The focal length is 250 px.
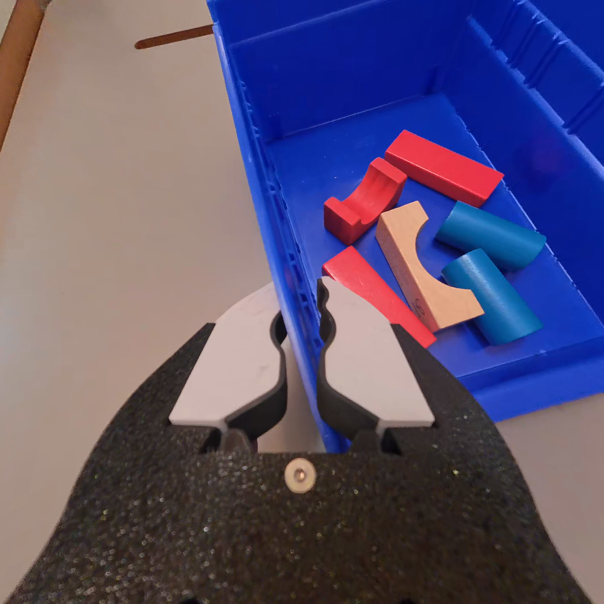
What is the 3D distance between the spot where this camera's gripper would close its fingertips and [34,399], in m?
0.236

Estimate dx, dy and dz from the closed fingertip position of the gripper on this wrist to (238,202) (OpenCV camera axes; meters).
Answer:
(-0.060, -0.084, 0.098)

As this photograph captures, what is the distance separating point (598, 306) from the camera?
0.559ft

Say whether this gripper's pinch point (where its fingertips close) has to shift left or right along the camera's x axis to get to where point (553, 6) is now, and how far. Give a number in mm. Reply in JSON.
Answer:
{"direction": "right", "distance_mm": 154}

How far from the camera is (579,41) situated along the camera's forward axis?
14.8 centimetres

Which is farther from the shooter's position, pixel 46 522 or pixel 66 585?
pixel 46 522

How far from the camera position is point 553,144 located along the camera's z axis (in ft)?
0.557

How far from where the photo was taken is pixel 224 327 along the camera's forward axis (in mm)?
91

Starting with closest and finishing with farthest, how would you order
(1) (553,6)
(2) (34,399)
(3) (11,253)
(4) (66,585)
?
(4) (66,585)
(1) (553,6)
(2) (34,399)
(3) (11,253)

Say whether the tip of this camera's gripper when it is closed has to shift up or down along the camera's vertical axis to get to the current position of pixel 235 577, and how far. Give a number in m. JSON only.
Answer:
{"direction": "down", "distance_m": 0.052}

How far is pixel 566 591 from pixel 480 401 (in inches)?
3.95

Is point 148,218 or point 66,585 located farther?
point 148,218

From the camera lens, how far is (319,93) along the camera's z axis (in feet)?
0.744

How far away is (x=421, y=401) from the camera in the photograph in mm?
67

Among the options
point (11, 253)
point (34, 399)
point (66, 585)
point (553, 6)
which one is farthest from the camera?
point (11, 253)

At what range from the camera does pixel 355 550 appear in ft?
0.132

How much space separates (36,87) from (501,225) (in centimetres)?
55.2

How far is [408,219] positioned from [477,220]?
0.047 m

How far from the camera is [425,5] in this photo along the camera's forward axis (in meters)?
0.192

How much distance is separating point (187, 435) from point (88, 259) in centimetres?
25.8

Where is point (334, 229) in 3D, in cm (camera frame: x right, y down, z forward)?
(2.6, -5.9, 20.7)

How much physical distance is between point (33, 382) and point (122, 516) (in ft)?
0.814

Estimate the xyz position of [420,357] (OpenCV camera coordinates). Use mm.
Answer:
(37, 17, 80)

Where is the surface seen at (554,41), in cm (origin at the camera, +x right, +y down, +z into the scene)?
(15.6, -16.1, 15.7)

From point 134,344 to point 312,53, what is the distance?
0.274 metres

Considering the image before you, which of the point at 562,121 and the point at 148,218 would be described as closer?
the point at 562,121

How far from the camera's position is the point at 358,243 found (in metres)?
0.208
